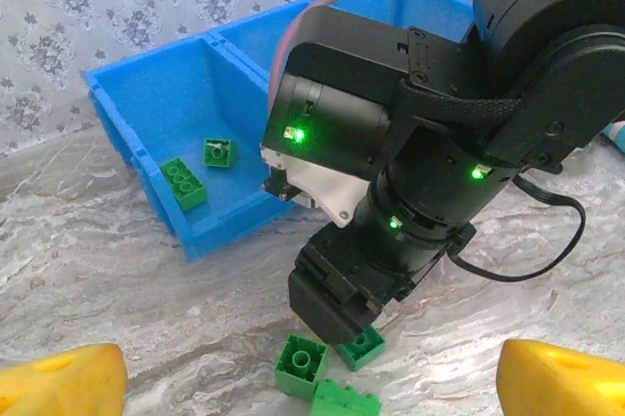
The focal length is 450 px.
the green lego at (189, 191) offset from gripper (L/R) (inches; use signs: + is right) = -5.0
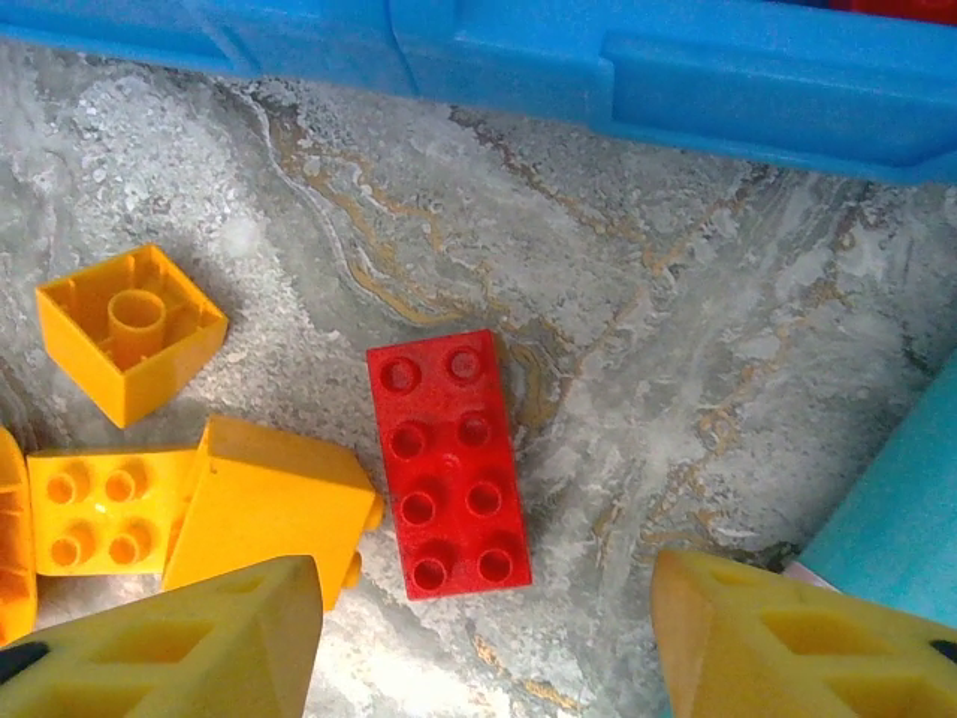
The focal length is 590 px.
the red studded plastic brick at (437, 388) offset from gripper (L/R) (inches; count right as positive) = -0.4
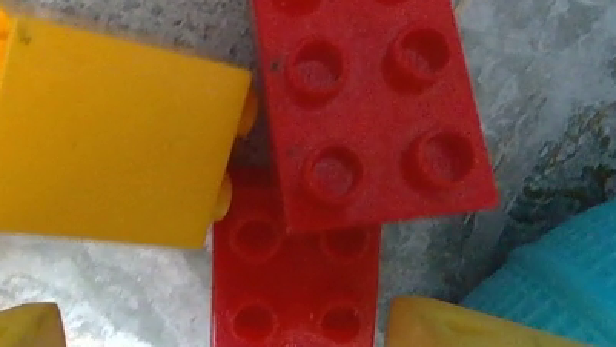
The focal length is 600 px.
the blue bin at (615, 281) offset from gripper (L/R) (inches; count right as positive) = +2.6
